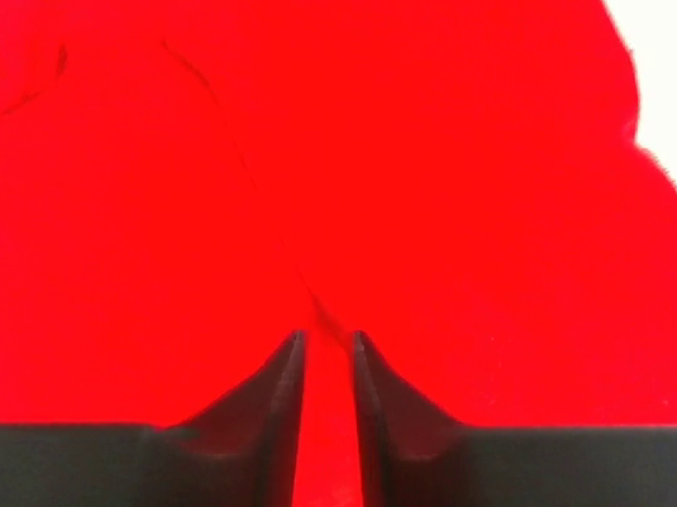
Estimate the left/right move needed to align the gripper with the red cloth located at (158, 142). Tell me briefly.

5.1cm to the left, roughly.

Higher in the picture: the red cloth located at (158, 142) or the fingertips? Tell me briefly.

In the picture, the red cloth located at (158, 142) appears higher than the fingertips.

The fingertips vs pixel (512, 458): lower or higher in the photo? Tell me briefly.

In the photo, the fingertips appear higher than pixel (512, 458).

